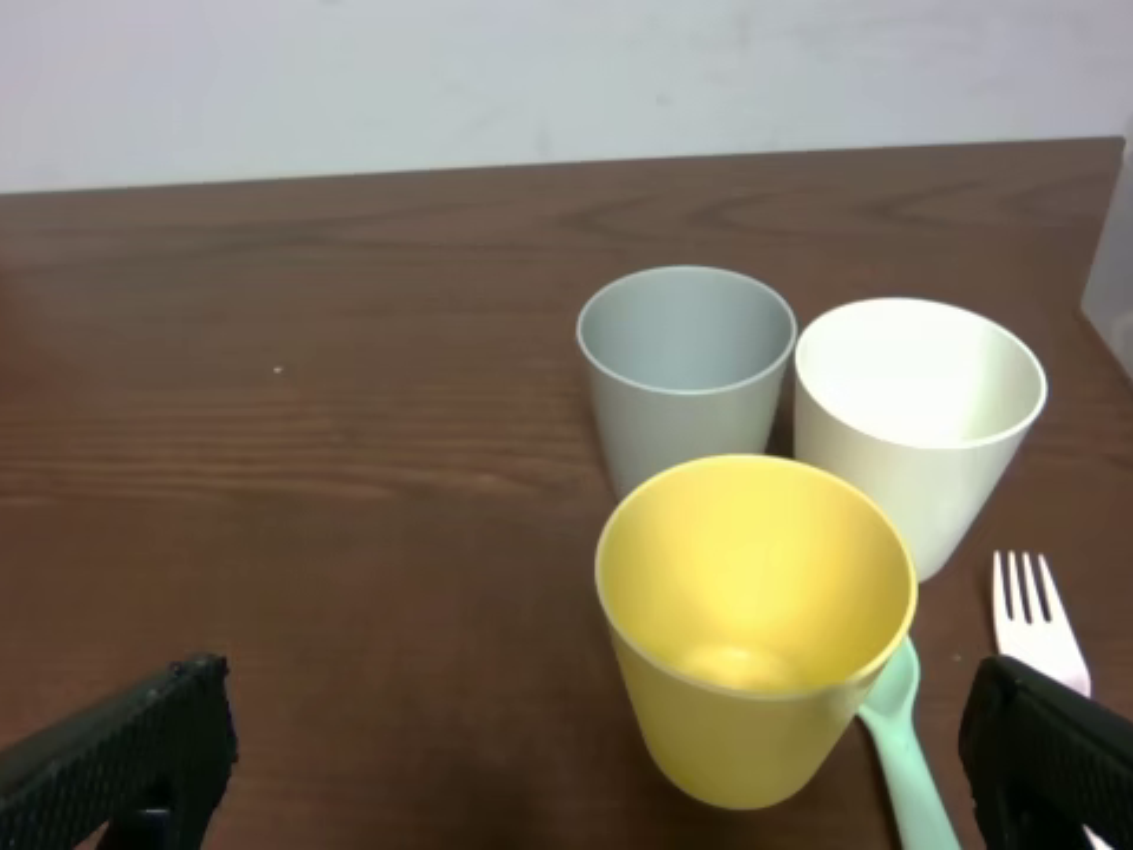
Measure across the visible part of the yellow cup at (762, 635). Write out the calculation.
Actual size: about 7.2 cm
Endpoints: (602, 534), (862, 698)
Size in the image = sqrt((862 - 602)^2 + (698 - 534)^2) = 307 px
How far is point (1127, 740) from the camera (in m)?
0.070
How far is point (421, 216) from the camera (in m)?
0.532
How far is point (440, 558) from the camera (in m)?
0.302
